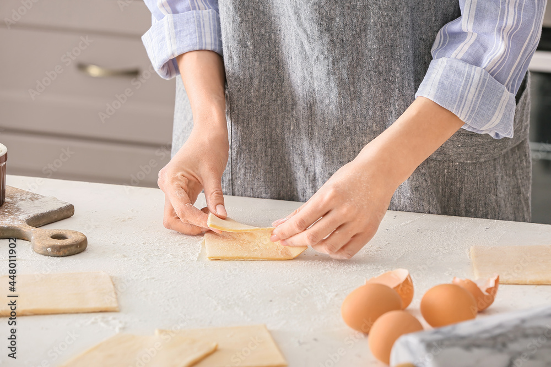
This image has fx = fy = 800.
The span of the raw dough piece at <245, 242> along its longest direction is 4.3 in.
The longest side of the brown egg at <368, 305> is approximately 2.1 in.
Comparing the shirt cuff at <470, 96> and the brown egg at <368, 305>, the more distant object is the shirt cuff.
